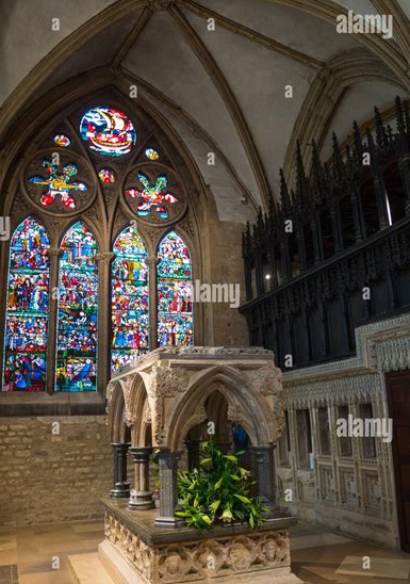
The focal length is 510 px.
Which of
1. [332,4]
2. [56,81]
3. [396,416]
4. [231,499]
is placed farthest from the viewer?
[56,81]

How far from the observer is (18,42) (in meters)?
9.95

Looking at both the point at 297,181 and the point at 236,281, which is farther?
the point at 236,281

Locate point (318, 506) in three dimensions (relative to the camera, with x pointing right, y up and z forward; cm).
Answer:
(195, -368, 862)

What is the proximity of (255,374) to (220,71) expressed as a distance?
8686mm

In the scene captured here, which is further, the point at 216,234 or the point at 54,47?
the point at 216,234

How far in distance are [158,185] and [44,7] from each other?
4.50 meters

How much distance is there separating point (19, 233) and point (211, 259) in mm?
4337

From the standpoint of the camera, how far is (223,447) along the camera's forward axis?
227 inches

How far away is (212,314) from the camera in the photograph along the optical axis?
11917 mm

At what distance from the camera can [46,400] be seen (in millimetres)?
10391

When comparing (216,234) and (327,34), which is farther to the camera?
(216,234)

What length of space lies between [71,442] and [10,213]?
5119mm

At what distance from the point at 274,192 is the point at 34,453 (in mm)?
7918

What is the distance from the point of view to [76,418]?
1033 centimetres

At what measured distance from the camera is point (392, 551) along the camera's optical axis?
6.83m

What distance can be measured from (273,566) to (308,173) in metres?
9.16

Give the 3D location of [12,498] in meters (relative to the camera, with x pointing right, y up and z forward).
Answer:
(-3.62, -3.87, 9.53)

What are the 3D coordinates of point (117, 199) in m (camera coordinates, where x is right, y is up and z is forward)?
(-2.07, 2.18, 12.35)

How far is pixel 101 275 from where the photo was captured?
1161 cm

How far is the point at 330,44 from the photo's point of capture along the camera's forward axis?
10.3m

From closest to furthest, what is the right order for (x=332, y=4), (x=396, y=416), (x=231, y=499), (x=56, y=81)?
(x=231, y=499)
(x=396, y=416)
(x=332, y=4)
(x=56, y=81)

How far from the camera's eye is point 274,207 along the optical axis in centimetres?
1144
